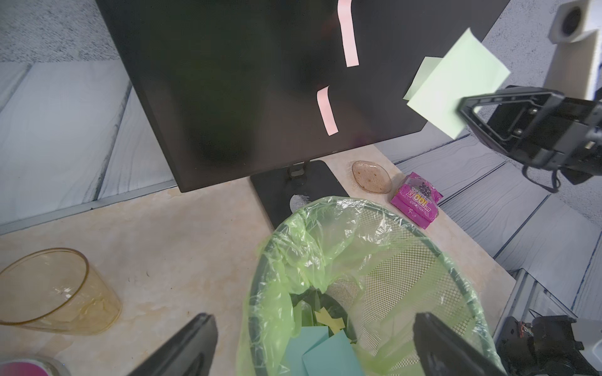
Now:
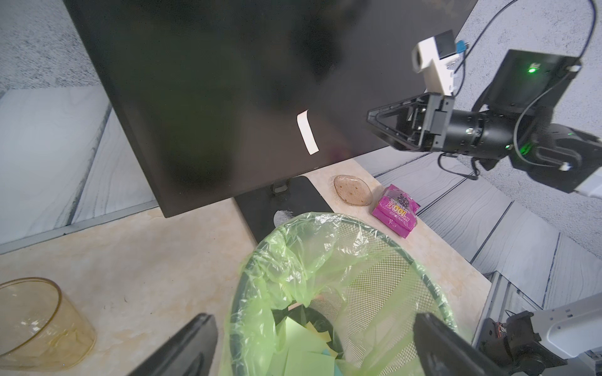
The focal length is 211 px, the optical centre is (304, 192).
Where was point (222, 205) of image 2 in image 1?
[239, 187]
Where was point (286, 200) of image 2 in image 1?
[302, 184]
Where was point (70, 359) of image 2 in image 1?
[99, 325]
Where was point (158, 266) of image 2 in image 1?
[178, 243]
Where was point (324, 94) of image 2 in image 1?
[349, 70]
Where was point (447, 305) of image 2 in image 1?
[476, 302]
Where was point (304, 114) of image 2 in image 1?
[324, 91]
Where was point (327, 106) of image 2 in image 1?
[352, 84]
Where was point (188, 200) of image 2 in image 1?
[207, 179]
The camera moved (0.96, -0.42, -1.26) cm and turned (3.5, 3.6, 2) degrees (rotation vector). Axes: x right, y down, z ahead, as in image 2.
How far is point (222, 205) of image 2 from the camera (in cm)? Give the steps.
Match in image 1: (239, 187)
Lens distortion: small
Corrected for the turn = (239, 187) rotated by (-3.5, -3.6, -2) degrees = (224, 202)
Disparity in y = 202 - 205 = -3 px, too small to triangulate
Estimated depth ≈ 53.7 cm
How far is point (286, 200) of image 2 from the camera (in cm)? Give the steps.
Match in image 1: (302, 184)
Lens distortion: small
Corrected for the turn = (302, 184) rotated by (-3.5, -3.6, -2) degrees = (289, 197)
Disparity in x = 289 - 286 = 3 px, too small to triangulate
Estimated depth ≈ 60.0 cm
